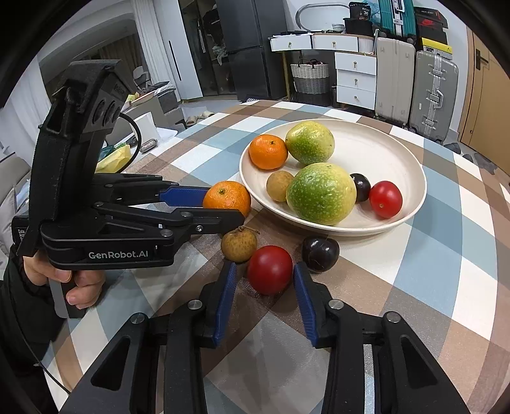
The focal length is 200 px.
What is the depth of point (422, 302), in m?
0.099
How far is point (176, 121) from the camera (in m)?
1.525
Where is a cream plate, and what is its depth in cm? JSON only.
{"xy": [367, 151], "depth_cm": 21.3}
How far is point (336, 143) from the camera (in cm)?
23.2
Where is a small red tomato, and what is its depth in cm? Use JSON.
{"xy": [270, 266], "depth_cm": 11.5}
